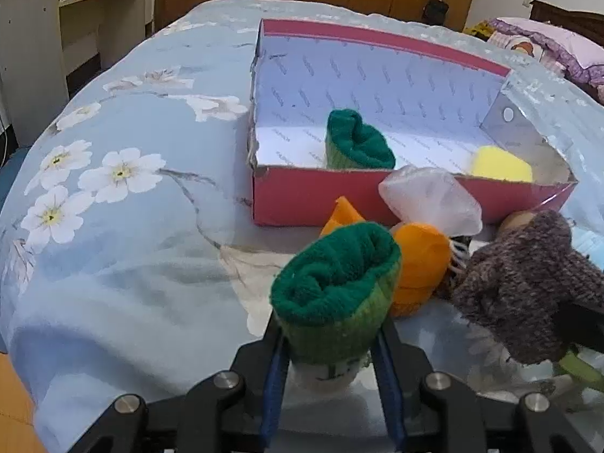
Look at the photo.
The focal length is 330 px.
From the image, the width of the green knit sock at <354, 144> is estimated at 3.7 cm.
The z-distance from the camera to the yellow sponge at <496, 164> is 27.5 cm.
Depth-wise, of the green knit sock at <354, 144> and the pink box at <436, 100>, the nearer is the green knit sock.
